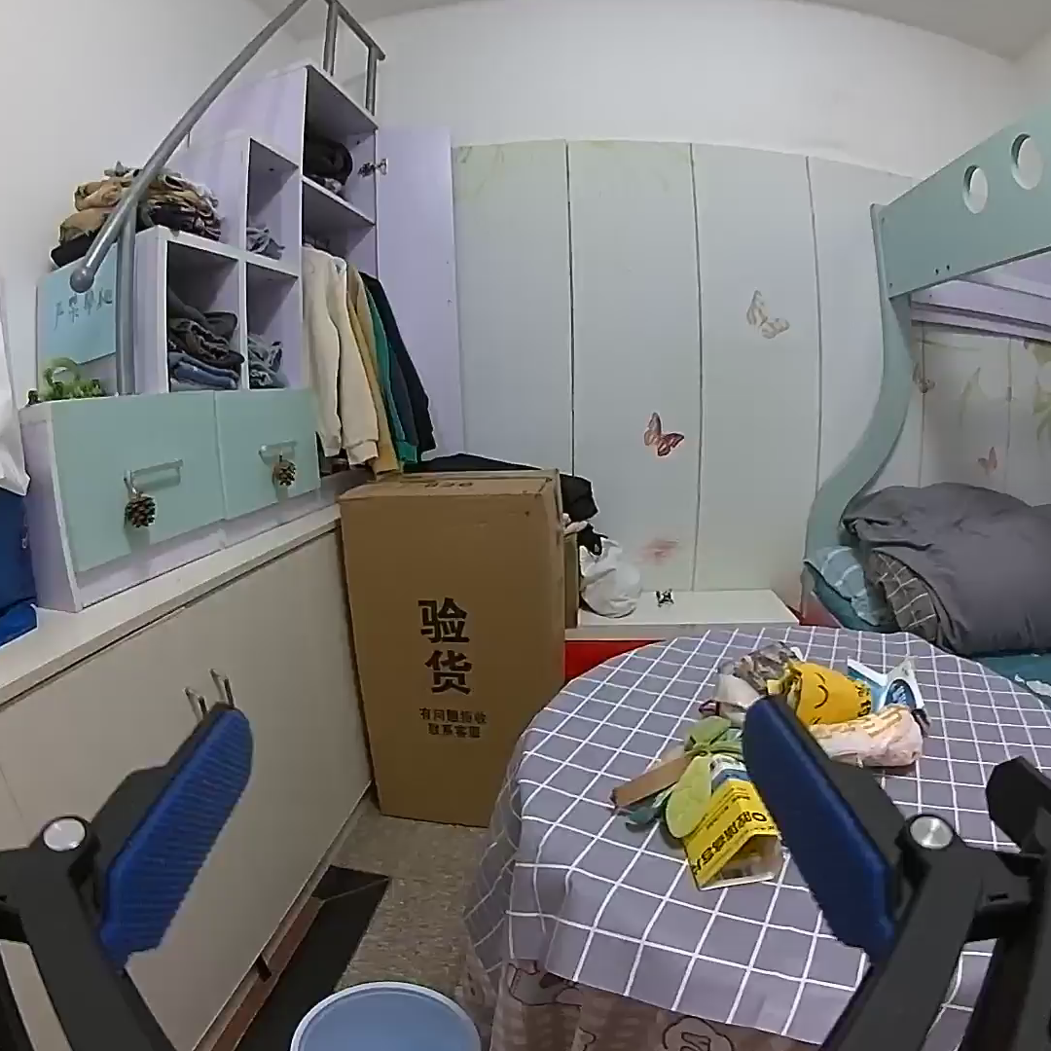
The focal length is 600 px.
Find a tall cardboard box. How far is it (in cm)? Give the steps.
Position in the image: (453, 564)
Edge pixels: (356, 656), (563, 642)
Size in the image = sqrt((563 - 356)^2 + (656 - 642)^2) = 207 px
Physical size ≈ 46.2 cm
Distance from the camera = focal length * physical size / size in the image = 600 * 46.2 / 207 = 133.9 cm
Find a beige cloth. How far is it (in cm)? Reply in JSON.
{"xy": [356, 301], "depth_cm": 141.2}
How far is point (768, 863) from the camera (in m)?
0.323
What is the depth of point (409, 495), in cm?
120.7
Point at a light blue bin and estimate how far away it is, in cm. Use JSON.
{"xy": [379, 1047], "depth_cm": 64.5}
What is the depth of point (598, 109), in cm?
157.5
